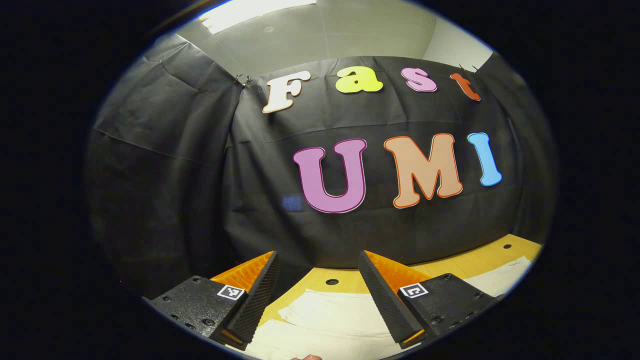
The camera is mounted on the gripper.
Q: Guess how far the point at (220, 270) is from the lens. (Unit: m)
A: Approx. 0.596 m.
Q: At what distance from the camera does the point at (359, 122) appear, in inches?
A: Approx. 23.9 in.
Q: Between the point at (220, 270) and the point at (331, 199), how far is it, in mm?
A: Approx. 716 mm.
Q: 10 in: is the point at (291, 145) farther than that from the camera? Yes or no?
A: Yes.
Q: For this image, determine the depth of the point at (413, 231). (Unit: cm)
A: Approx. 53.8 cm.
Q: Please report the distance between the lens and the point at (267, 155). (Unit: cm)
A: Approx. 69.4 cm.
